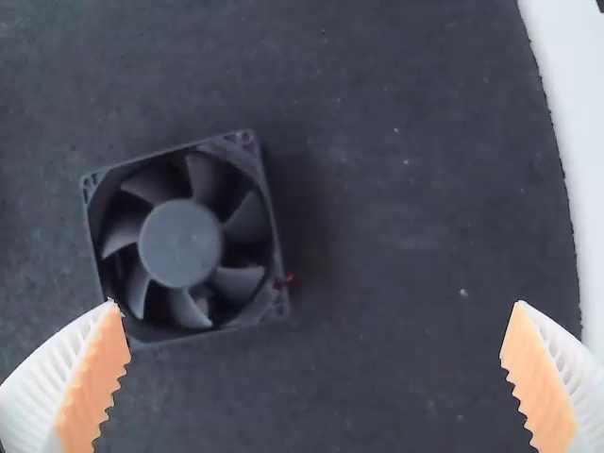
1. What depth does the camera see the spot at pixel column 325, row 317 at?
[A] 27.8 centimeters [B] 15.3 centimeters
[A] 27.8 centimeters
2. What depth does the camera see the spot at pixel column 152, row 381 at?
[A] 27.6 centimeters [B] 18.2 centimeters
[A] 27.6 centimeters
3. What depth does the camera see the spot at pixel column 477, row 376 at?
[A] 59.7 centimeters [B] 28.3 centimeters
[B] 28.3 centimeters
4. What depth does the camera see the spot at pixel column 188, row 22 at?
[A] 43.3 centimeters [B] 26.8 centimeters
[B] 26.8 centimeters
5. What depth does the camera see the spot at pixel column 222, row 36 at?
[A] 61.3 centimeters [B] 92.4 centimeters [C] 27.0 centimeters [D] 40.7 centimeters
[C] 27.0 centimeters
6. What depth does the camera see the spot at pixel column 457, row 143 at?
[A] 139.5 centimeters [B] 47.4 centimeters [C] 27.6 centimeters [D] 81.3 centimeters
[C] 27.6 centimeters
